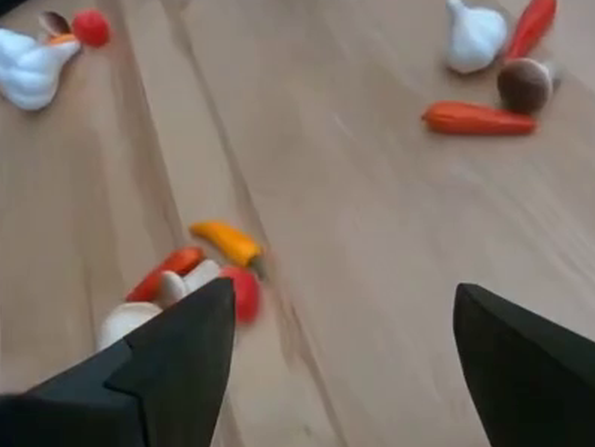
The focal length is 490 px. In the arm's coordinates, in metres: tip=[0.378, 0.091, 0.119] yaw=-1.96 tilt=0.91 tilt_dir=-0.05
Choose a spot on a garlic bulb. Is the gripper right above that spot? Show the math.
Garlic bulb: at (479, 27)
Going straight down, the gripper lands at: (438, 381)
Error right in the image ≈ 0.047 m
Error up in the image ≈ 0.175 m
Image right, in the arm's axes = (cos(yaw), sin(yaw)) = (cos(-1.96), sin(-1.96)) = (-0.379, -0.925)
Image up, in the arm's axes = (-sin(yaw), cos(yaw)) = (0.925, -0.379)
Move = error right · image right + error up · image up = 0.047 · (-0.379, -0.925) + 0.175 · (0.925, -0.379) = (0.144, -0.110) m
New position = tip + move = (0.378, 0.091) + (0.144, -0.110) = (0.522, -0.019) m
Length of the move = √(0.144² + (-0.110)²) = 0.181 m
Lined up (within 0.02 m)? 0.181 ≥ 0.02, so no
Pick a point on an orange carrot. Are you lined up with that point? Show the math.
Orange carrot: at (453, 117)
Going straight down, the gripper lands at: (438, 381)
Error right in the image ≈ 0.025 m
Error up in the image ≈ 0.130 m
Image right, in the arm's axes = (cos(yaw), sin(yaw)) = (cos(-1.96), sin(-1.96)) = (-0.379, -0.925)
Image up, in the arm's axes = (-sin(yaw), cos(yaw)) = (0.925, -0.379)
Move = error right · image right + error up · image up = 0.025 · (-0.379, -0.925) + 0.130 · (0.925, -0.379) = (0.111, -0.072) m
New position = tip + move = (0.378, 0.091) + (0.111, -0.072) = (0.489, 0.019) m
Length of the move = √(0.111² + (-0.072)²) = 0.132 m
Lined up (within 0.02 m)? 0.132 ≥ 0.02, so no
